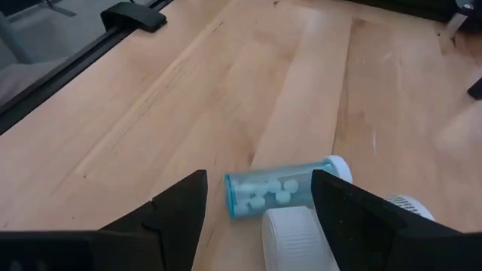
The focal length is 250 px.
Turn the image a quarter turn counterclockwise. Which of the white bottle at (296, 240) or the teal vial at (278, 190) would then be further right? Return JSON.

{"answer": "the white bottle"}

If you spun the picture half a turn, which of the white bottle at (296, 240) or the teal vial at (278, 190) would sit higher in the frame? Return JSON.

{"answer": "the white bottle"}

